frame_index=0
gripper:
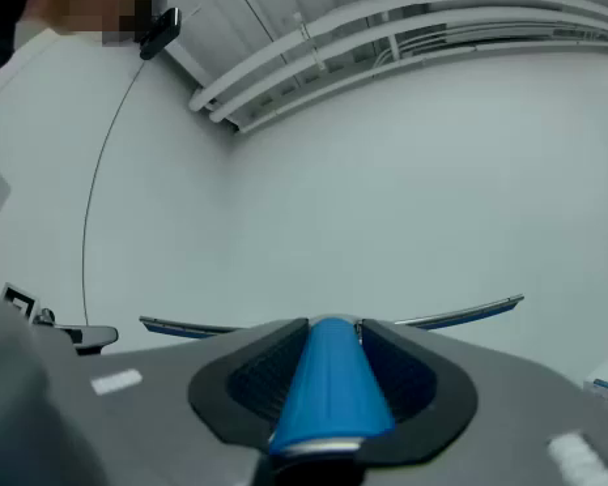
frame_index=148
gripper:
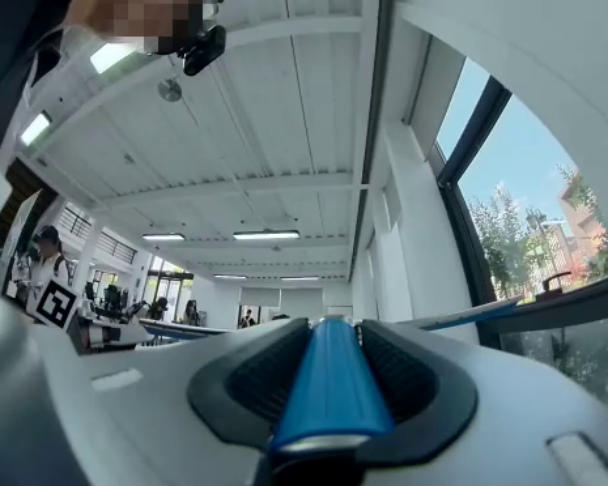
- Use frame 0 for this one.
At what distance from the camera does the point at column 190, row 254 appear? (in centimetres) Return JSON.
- {"value_cm": 109.9}
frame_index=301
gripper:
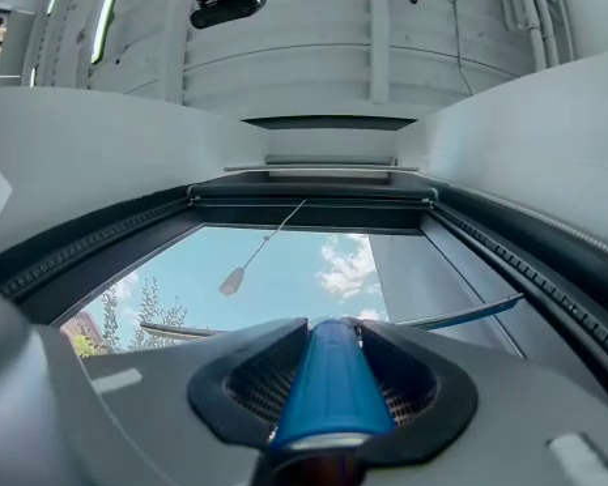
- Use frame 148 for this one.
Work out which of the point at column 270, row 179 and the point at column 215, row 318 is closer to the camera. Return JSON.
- {"value": "point at column 270, row 179"}
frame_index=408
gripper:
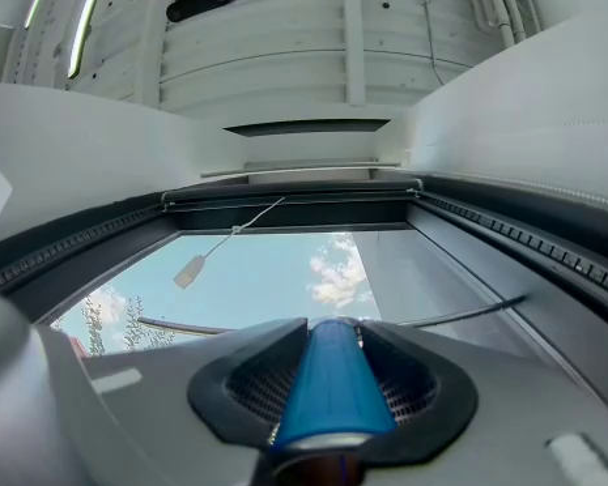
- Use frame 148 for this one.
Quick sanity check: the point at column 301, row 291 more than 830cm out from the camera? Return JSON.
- {"value": false}
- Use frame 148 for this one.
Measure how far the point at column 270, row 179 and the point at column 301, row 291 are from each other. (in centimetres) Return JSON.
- {"value_cm": 354.3}
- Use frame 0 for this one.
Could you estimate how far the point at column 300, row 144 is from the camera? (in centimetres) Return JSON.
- {"value_cm": 129.1}
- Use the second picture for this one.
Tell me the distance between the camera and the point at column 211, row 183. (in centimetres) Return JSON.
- {"value_cm": 269.1}
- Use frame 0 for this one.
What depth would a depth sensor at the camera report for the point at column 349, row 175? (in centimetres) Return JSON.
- {"value_cm": 104.8}
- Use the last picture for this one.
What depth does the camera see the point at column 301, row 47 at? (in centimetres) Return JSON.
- {"value_cm": 106.7}
